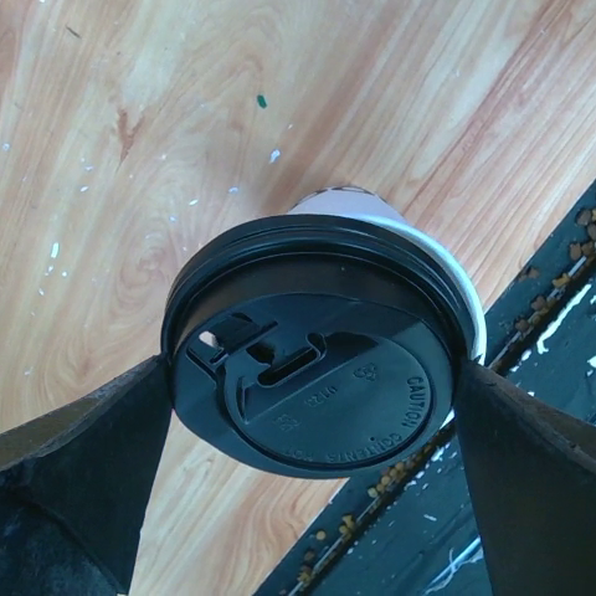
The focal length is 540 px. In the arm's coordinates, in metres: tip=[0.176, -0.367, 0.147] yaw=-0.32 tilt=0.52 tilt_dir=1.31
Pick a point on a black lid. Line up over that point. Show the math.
Black lid: at (316, 373)
Going straight down, the gripper lands at: (312, 365)
Error right in the picture ≈ 0.001 m
Error up in the picture ≈ 0.001 m
Picture right, in the arm's axes = (cos(yaw), sin(yaw)) = (cos(-0.32), sin(-0.32)) = (0.949, -0.315)
Picture up, in the arm's axes = (-sin(yaw), cos(yaw)) = (0.315, 0.949)
Move = error right × picture right + error up × picture up = 0.001 × (0.949, -0.315) + 0.001 × (0.315, 0.949) = (0.001, 0.001) m
Target = tip + move = (0.176, -0.367) + (0.001, 0.001) = (0.177, -0.366) m
Length of the move = √(0.001² + 0.001²) = 0.001 m
Already lined up (within 0.02 m)? 0.001 < 0.02, so yes
